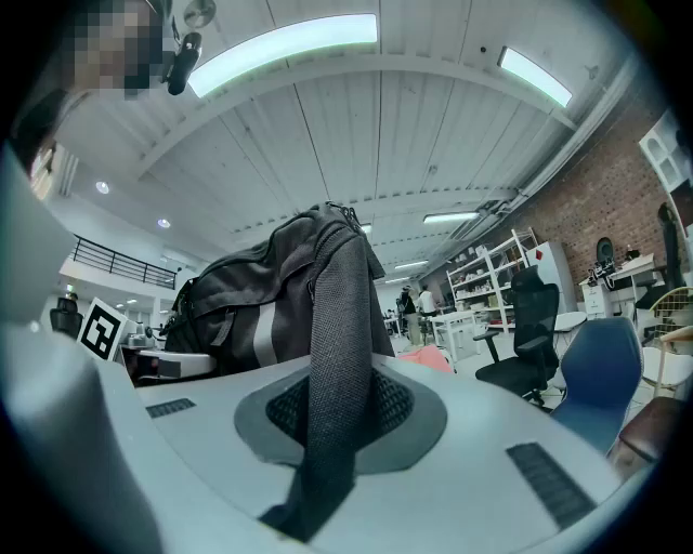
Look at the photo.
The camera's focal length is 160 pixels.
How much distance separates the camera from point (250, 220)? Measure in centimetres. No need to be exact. 249 cm
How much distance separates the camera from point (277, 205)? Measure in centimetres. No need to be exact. 231 cm
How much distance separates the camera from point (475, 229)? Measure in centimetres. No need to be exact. 354 cm
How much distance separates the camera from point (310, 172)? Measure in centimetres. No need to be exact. 185 cm
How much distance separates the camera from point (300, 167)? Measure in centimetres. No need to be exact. 175 cm
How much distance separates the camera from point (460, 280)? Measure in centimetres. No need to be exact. 450 cm
